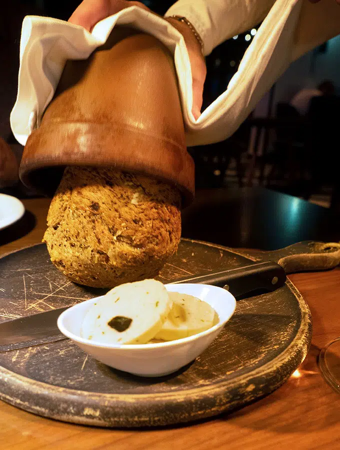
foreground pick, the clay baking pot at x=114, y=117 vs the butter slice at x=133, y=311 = the butter slice
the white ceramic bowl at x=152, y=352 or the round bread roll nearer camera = the white ceramic bowl
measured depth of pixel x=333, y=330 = 508 mm
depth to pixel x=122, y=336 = 396 mm
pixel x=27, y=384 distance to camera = 401 mm
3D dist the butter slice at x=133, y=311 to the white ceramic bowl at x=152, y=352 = 32 mm
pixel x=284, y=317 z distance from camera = 500 mm
